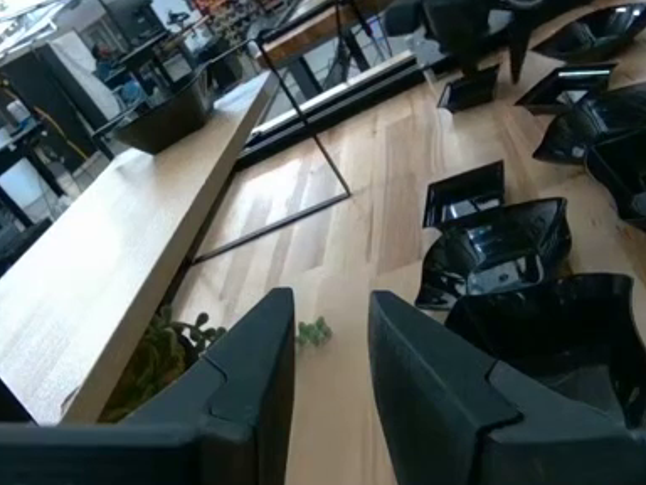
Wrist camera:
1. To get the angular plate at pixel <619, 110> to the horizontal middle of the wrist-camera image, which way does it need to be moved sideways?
left
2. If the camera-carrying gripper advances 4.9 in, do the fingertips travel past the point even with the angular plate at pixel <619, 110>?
no
